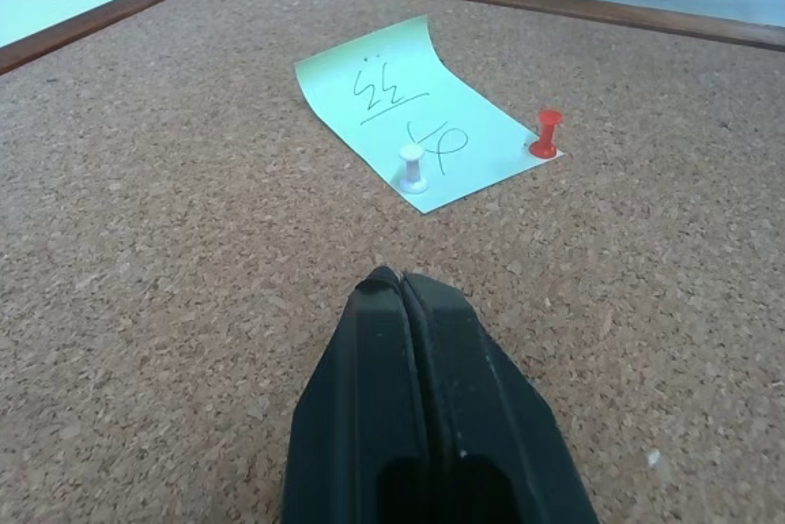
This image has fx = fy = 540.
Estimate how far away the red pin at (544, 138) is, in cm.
15.1
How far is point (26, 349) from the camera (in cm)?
10.9
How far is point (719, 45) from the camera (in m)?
0.20
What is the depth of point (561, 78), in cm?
18.4
